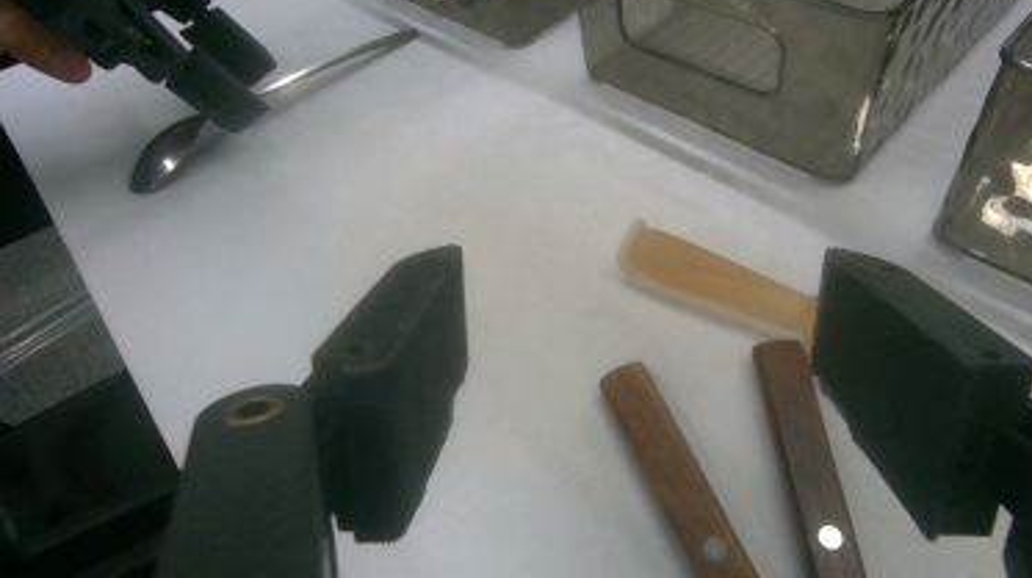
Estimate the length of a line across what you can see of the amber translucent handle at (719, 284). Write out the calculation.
Physical span: about 1.7 cm
Endpoints: (711, 305), (729, 262)
Apparent span = sqrt((729 - 711)^2 + (305 - 262)^2) = 47 px
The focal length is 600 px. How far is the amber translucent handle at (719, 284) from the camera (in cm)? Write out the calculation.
Distance from the camera = focal length * physical span / apparent span = 600 * 1.7 / 47 = 21.7 cm
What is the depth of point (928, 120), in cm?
26.9
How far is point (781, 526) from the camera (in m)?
0.166
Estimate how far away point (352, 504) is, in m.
0.069
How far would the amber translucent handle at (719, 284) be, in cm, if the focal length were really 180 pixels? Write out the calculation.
Distance from the camera = focal length * physical span / apparent span = 180 * 1.7 / 47 = 6.5 cm
